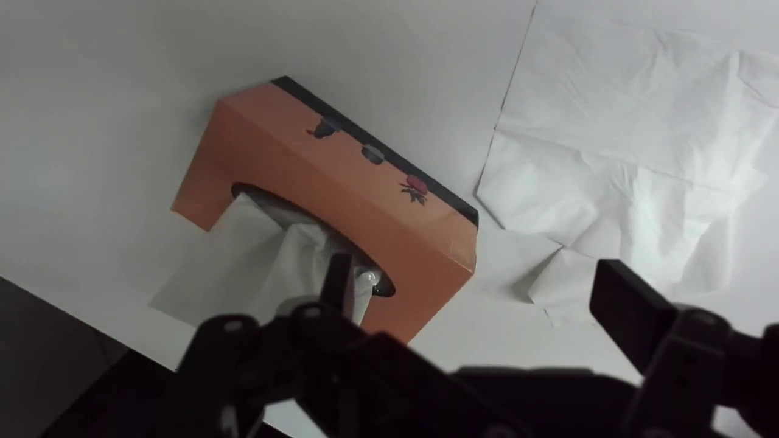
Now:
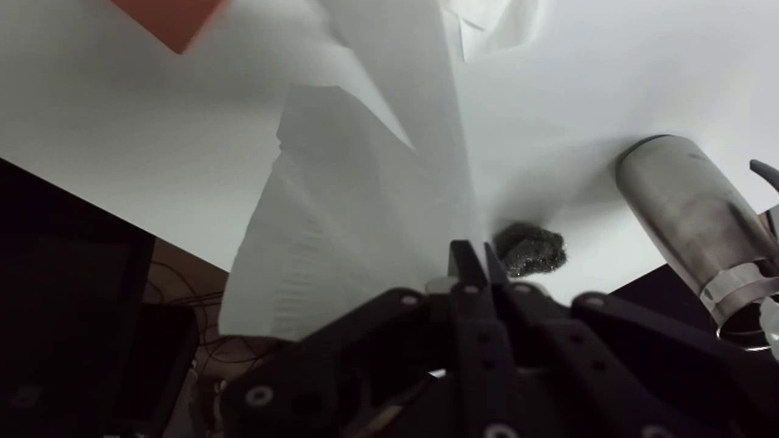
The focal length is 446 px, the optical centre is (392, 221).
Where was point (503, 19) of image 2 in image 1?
[689, 265]
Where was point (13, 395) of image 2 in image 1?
out of view
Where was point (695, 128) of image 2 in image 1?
out of view
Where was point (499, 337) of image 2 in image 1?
on the gripper
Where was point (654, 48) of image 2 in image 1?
out of view
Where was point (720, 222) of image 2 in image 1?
out of view
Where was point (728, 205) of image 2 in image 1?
out of view
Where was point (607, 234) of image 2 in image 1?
out of view
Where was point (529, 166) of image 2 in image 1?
hidden
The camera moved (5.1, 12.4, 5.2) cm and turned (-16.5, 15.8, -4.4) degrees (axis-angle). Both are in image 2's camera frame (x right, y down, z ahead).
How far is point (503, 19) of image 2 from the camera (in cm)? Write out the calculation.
Same point in image 1: (689, 265)
Lens distortion: small
Without the rotation = (689, 265) rotated by (16.5, -15.8, 4.4) degrees = (538, 153)
Disparity in y = 153 − 19 = 134 px
Pixels from centre = 153 − 221 = -68 px
Depth = (focal length × move down − pixels from centre × move ahead) ÷ disparity = (446 × 12.4 − (-68) × 5.2) ÷ 134 = (5530.4 − (-353.6)) ÷ 134 = 5884 ÷ 134 = 43.9 cm
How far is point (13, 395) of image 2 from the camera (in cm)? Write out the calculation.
Same point in image 1: out of view, so can't triangulate
Estimated depth ≈ 58.2 cm
